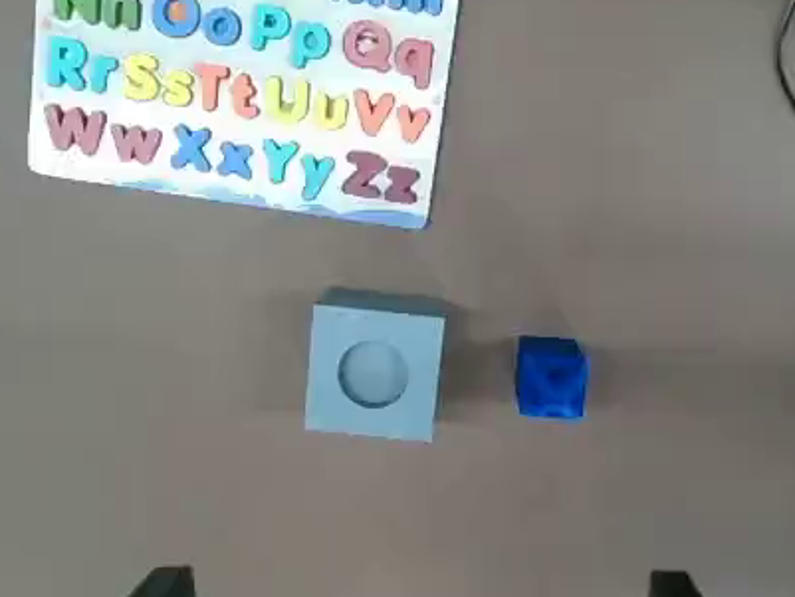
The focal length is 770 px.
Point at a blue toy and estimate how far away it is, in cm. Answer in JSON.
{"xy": [550, 381], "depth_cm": 54.0}
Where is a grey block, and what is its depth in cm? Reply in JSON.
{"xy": [375, 371], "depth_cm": 54.2}
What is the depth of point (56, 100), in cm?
56.1
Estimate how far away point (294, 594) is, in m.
0.652
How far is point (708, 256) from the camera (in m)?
0.601
